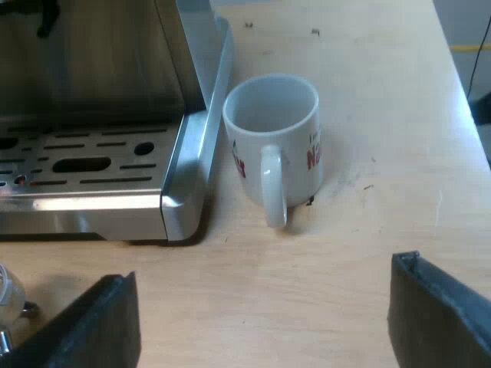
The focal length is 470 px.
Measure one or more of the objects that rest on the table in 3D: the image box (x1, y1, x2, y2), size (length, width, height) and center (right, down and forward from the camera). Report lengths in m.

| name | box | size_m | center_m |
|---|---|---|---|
| white mug | [222, 74, 323, 228] | [0.113, 0.083, 0.094] | [0.033, -0.024, 0.416] |

